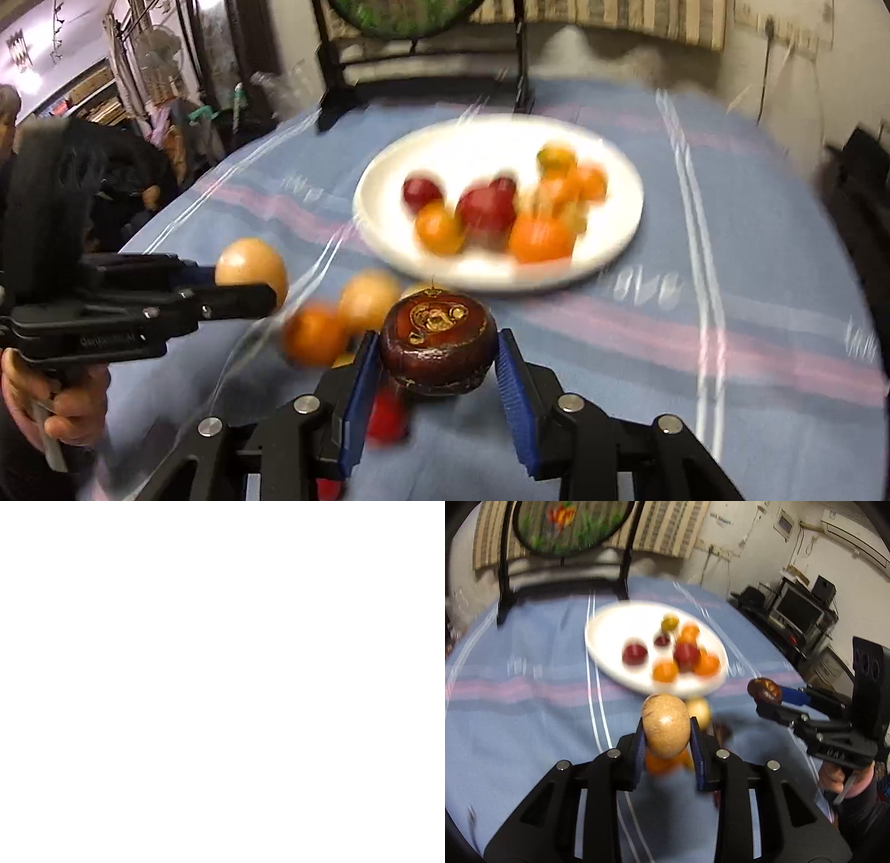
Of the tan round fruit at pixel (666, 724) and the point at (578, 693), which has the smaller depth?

the tan round fruit at pixel (666, 724)

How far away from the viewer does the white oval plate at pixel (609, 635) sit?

about 28.9 centimetres

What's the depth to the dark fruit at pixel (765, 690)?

about 14.8 centimetres

